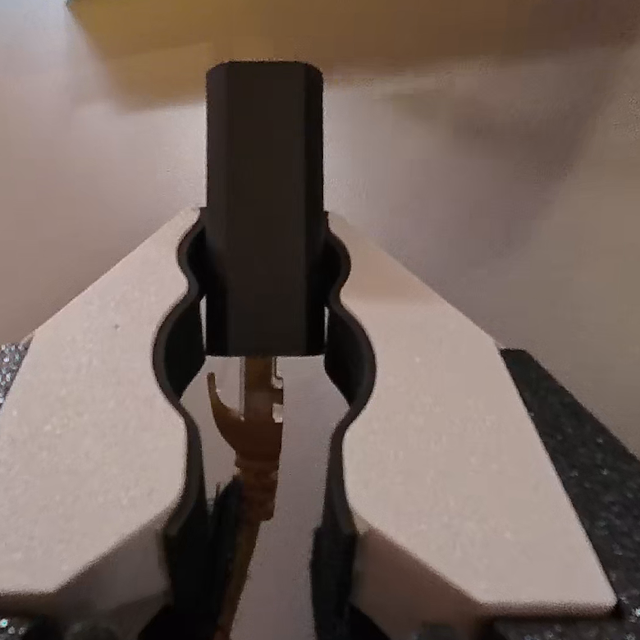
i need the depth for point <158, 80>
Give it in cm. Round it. Estimated at 31 centimeters.
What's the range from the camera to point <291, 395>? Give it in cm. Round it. Roughly 19 centimeters from the viewpoint.
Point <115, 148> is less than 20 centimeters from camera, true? no
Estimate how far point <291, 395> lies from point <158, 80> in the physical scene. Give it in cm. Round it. Best guess: 20 centimeters.
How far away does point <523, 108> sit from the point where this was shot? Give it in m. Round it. Roughly 0.22 meters from the viewpoint.
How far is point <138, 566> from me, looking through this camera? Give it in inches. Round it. Estimated at 3 inches.
